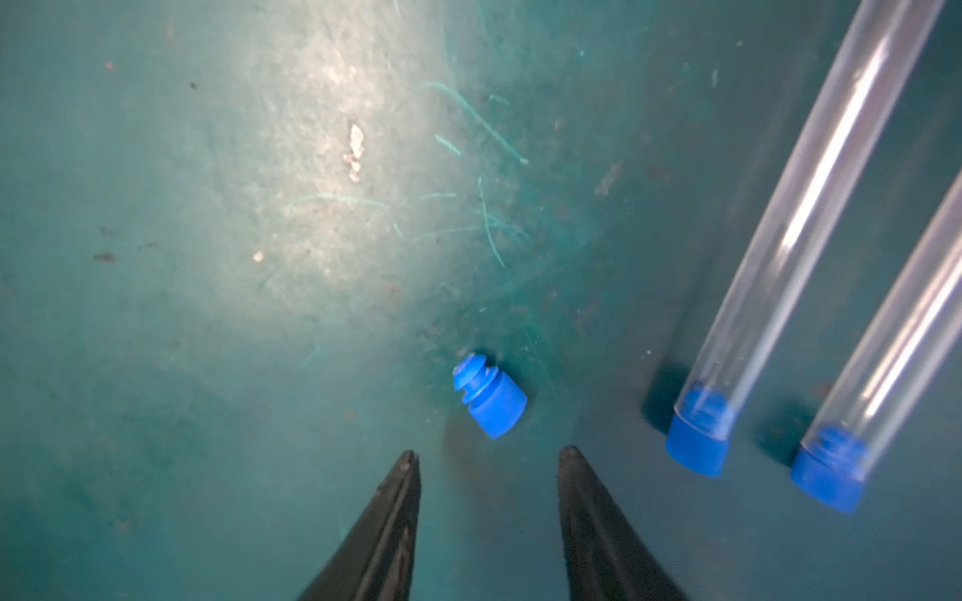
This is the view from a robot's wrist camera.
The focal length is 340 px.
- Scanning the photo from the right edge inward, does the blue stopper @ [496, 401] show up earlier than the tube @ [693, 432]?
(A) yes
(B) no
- B
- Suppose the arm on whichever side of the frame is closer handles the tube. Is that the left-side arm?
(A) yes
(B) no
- B
